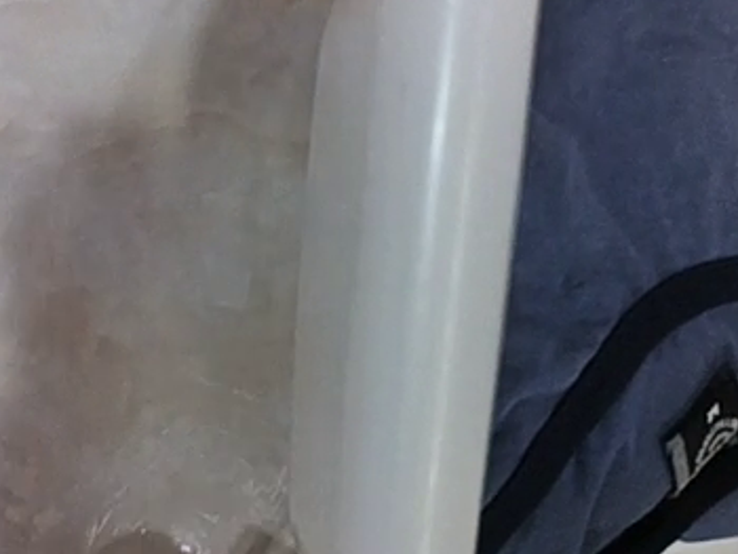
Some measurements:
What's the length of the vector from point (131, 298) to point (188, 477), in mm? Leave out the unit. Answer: 66
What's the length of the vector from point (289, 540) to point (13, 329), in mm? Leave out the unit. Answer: 123
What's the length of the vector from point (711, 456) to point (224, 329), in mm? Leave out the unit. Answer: 187
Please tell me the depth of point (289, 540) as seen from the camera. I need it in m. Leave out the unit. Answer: 0.25
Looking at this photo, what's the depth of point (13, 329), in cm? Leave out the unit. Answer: 22
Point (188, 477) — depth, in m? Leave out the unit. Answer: 0.24
